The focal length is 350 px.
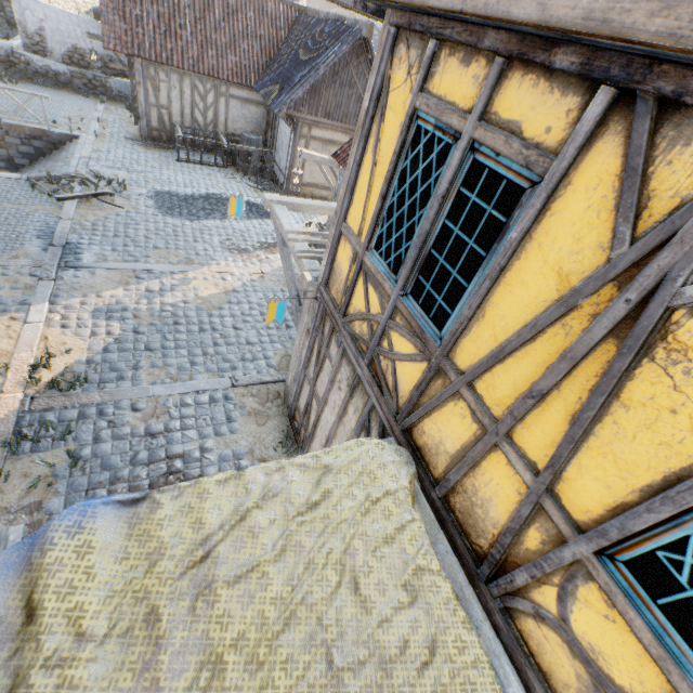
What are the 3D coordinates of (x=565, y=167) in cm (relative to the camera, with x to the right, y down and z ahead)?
(114, -93, 181)

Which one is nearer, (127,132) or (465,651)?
(465,651)

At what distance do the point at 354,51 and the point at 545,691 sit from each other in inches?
625

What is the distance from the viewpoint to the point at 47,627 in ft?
5.66

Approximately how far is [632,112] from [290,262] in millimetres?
5549

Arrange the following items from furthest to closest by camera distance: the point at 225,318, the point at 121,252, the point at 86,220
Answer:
the point at 86,220 → the point at 121,252 → the point at 225,318

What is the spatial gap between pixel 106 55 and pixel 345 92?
44.5 feet

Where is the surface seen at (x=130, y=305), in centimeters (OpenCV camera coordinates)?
(-483, -91, 775)

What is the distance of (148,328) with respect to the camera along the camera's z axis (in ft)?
24.3

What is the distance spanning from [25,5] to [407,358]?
24.7m

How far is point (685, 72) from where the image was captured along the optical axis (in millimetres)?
1365

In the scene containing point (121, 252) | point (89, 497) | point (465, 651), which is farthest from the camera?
point (121, 252)

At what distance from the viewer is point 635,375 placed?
1.62 meters

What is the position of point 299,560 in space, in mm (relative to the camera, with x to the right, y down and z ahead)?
(-304, 1379, 2234)

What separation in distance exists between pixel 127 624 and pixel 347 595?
121 cm

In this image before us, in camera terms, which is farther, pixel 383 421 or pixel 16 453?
pixel 16 453

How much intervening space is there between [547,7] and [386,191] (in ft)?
5.90

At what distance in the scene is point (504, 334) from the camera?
2244 millimetres

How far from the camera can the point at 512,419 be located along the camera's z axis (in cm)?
219

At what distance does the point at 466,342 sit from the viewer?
254cm

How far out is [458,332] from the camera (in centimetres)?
255

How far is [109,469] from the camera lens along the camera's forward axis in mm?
5207

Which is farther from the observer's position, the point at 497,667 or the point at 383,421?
the point at 383,421
